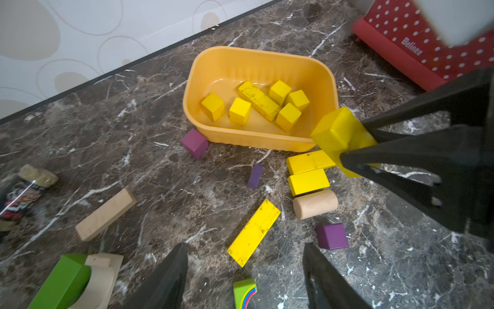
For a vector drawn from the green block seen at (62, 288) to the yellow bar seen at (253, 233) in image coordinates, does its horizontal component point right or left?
right
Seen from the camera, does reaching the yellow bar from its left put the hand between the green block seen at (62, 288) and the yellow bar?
yes
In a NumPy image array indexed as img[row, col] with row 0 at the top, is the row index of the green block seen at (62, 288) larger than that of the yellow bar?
yes
